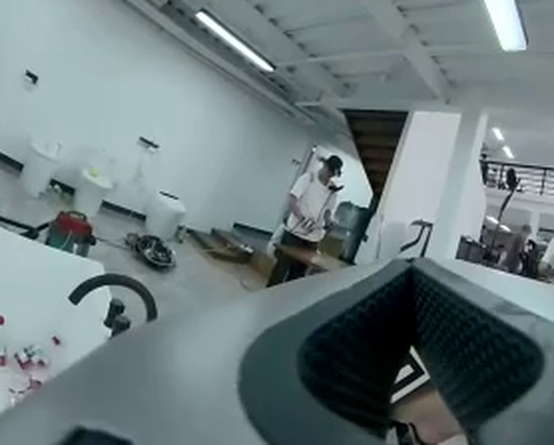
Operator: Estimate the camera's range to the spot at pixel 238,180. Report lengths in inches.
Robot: Maybe 223.7in.
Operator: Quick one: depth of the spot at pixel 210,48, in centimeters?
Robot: The depth is 435.5cm.
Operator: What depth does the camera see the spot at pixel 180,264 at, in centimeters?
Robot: 394.3cm from the camera.
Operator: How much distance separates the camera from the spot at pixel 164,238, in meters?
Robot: The spot at pixel 164,238 sits about 4.618m away.
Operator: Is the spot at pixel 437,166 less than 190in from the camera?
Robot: Yes.
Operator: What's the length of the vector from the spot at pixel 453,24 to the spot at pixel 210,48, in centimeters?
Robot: Around 371.1cm.
